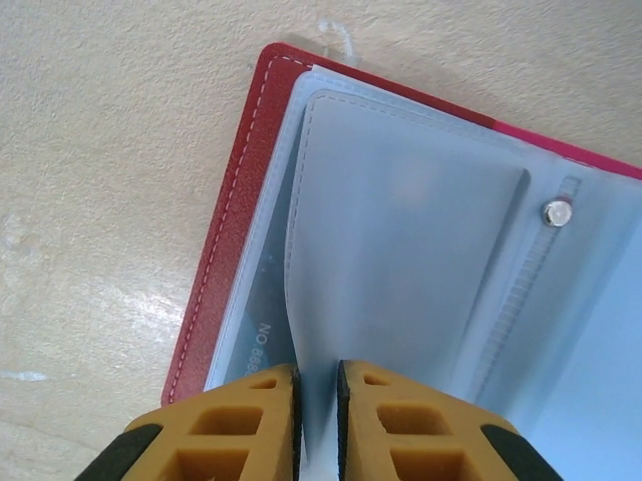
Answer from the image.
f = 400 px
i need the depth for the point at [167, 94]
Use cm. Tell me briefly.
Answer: 10.2 centimeters from the camera.
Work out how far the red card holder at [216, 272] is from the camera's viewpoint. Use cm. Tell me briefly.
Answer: Approximately 10.7 centimeters.
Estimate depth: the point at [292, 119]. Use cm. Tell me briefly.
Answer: Approximately 9.5 centimeters.
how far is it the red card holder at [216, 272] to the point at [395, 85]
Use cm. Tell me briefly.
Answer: About 6.7 centimeters, straight-line.
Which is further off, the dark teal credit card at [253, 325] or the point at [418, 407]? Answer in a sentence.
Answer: The dark teal credit card at [253, 325], it's more distant.
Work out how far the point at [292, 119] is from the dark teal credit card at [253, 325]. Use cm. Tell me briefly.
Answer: Estimated: 5.4 centimeters.
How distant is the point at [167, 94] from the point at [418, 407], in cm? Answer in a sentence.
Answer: It comes to 9.4 centimeters.
